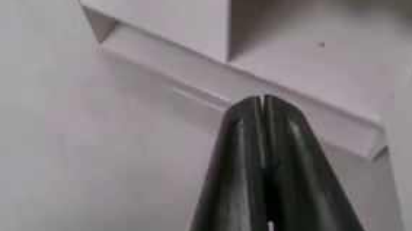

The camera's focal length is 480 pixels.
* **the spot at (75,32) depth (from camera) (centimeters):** 96.1
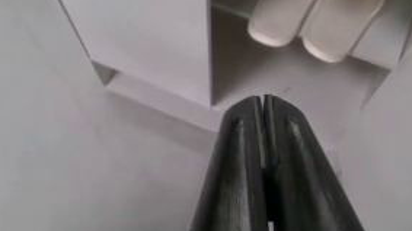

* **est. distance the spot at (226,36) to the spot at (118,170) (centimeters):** 36.1
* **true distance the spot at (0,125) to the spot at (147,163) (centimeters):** 34.3
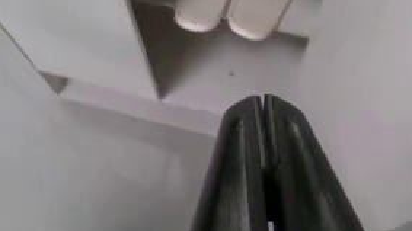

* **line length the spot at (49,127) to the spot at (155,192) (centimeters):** 28.6
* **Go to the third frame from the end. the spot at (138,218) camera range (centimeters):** 80.5
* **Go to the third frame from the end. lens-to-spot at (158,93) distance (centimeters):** 87.9
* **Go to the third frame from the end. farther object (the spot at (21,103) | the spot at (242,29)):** spot at (21,103)
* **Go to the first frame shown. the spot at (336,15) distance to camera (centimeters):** 77.7
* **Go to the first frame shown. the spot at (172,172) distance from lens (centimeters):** 83.5
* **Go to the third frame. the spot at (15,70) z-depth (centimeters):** 114.6
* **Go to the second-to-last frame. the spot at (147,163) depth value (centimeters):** 102.2
